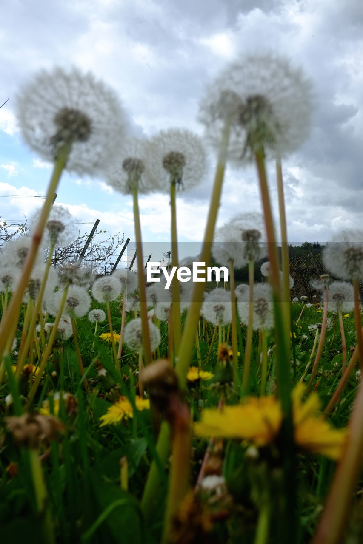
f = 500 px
**I need the width of the white dandelion puff @ <258, 107>.**
The breadth of the white dandelion puff @ <258, 107> is about 1.8 inches.

**please estimate depth for the dandelion stem @ <190, 321>**
The dandelion stem @ <190, 321> lies at roughly 7.5 inches from the camera.

**The yellow dandelion flower @ <269, 423> and the white dandelion puff @ <258, 107>: which one is nearer to the camera?**
Of the yellow dandelion flower @ <269, 423> and the white dandelion puff @ <258, 107>, the one in front from the camera's view is the yellow dandelion flower.

**The dried seed head @ <34, 429>, length end to end?**
Measured along its longest side, the dried seed head @ <34, 429> is about 0.7 inches.

